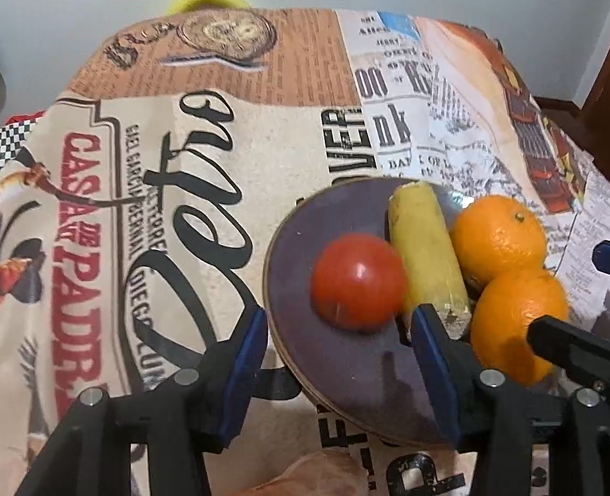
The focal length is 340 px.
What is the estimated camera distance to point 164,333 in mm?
175

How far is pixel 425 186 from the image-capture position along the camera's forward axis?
0.726 feet

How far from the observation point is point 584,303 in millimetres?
193

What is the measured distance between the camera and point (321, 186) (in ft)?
0.865

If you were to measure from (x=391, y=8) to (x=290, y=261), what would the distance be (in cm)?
125.3

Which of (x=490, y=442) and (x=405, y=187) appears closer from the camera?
(x=490, y=442)

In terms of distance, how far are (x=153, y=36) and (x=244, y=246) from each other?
0.999 feet

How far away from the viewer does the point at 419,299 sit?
0.541 ft

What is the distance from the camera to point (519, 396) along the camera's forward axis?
0.213 ft

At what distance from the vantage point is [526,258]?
0.168 meters

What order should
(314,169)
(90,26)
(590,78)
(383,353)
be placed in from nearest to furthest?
(383,353) → (314,169) → (90,26) → (590,78)

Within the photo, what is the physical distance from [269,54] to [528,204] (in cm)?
32.4

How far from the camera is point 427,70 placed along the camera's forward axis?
0.348 m

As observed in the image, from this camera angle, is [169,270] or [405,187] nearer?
[169,270]

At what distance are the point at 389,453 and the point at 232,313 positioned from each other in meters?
0.115

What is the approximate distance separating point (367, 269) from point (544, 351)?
0.086 meters

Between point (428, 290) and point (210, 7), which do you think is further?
point (210, 7)

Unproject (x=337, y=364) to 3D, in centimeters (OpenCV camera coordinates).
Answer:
(1.5, 5.8, 16.0)

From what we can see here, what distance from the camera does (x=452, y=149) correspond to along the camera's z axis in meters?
0.289

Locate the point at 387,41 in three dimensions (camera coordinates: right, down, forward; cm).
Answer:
(10.3, -27.0, 37.6)

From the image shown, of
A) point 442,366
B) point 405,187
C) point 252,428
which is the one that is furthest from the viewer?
point 405,187

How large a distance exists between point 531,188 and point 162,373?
1.082 feet

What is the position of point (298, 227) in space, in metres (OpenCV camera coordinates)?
(-0.004, -0.013, 0.211)
